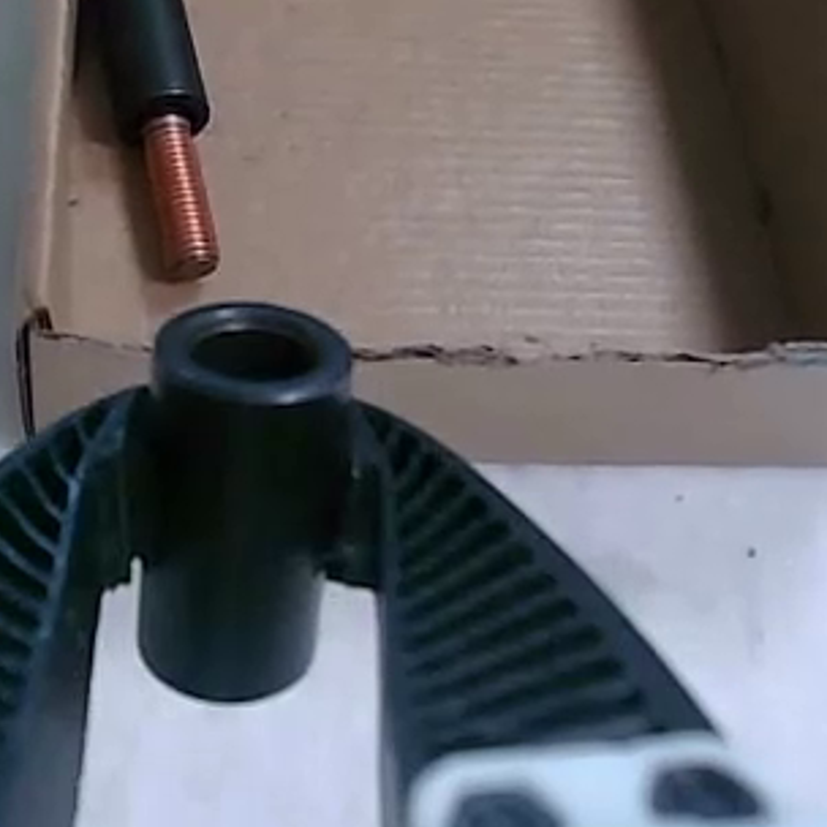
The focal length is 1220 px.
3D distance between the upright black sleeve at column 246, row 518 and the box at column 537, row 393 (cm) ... 8.3
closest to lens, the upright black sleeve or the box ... upright black sleeve
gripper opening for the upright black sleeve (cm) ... 2.2
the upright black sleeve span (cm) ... 4.4
